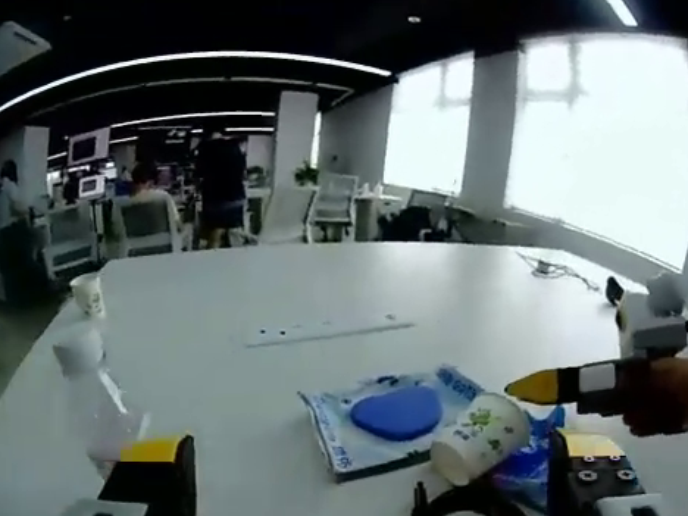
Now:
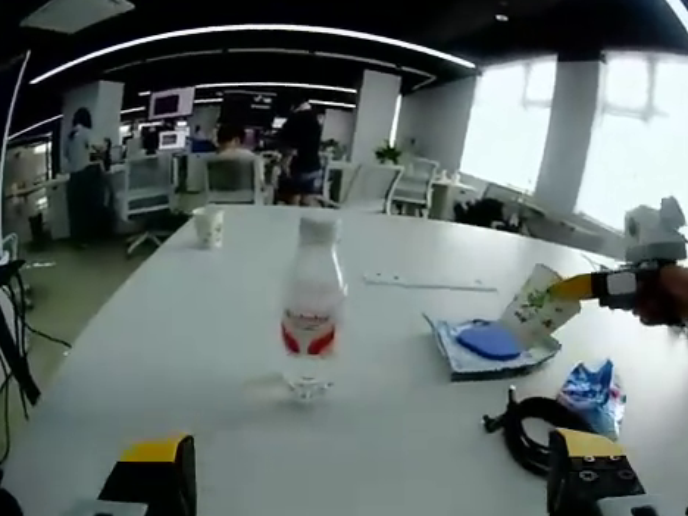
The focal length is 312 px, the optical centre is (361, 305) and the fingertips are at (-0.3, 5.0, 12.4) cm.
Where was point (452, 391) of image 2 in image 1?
[340, 496]
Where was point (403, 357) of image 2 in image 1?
[277, 454]
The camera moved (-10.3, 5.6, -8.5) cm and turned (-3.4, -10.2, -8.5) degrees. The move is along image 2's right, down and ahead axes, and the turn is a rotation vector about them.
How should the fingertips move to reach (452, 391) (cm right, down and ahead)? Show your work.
Match in image 1: (340, 496)
Lens distortion: too large to triangulate
Depth ≈ 33.7 cm
Right of the camera ≈ 10.4 cm
Down from the camera ≈ 9.8 cm
From the fingertips = (right, down, depth) - fingertips = (10.4, 9.8, 33.7) - (-0.3, 5.0, 12.4) = (10.7, 4.8, 21.3) cm
Between the fingers? no
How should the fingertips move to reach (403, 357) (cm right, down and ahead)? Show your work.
Match in image 1: (277, 454)
Lens distortion: too large to triangulate
Depth ≈ 38.3 cm
Right of the camera ≈ 5.3 cm
Down from the camera ≈ 6.5 cm
From the fingertips = (right, down, depth) - fingertips = (5.3, 6.5, 38.3) - (-0.3, 5.0, 12.4) = (5.6, 1.5, 25.9) cm
Between the fingers? no
